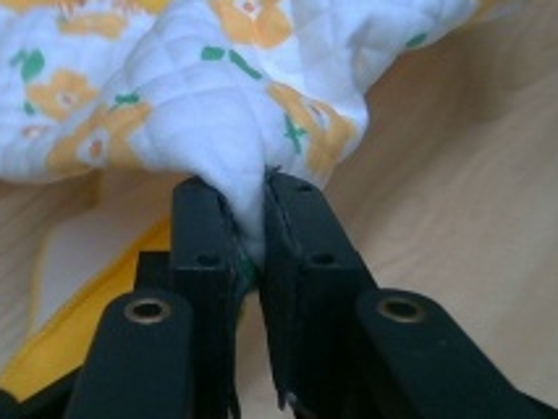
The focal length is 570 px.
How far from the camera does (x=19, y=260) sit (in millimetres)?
181

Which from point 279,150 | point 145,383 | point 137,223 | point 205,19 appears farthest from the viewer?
point 137,223

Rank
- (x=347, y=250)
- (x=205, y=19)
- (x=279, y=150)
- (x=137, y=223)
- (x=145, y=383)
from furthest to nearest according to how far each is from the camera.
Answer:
(x=137, y=223) → (x=205, y=19) → (x=279, y=150) → (x=347, y=250) → (x=145, y=383)

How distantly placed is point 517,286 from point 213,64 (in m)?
0.148

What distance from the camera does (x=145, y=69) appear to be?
5.28 inches

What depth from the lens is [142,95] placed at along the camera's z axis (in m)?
0.124

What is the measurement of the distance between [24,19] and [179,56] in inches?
3.80

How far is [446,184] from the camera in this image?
0.238 meters

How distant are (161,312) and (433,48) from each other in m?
0.243

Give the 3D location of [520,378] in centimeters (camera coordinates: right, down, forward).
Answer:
(7.7, 5.5, 20.2)

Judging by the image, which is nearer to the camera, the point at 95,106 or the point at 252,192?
the point at 252,192

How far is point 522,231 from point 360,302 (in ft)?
0.582

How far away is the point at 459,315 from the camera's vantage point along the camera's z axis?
20.9 centimetres

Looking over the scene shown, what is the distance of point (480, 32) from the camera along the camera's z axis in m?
0.293

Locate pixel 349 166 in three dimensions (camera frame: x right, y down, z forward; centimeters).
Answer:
(2.7, -1.7, 23.3)

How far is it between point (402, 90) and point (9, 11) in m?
0.168

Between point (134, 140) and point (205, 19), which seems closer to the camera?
point (134, 140)

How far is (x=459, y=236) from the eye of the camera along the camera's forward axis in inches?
8.89

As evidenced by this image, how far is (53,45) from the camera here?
18.0 centimetres

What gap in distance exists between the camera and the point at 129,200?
19.5 cm

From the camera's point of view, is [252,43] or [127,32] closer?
[252,43]

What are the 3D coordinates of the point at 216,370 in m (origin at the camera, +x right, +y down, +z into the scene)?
(-0.009, 0.022, 0.080)

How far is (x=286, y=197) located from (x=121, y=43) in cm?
11.9
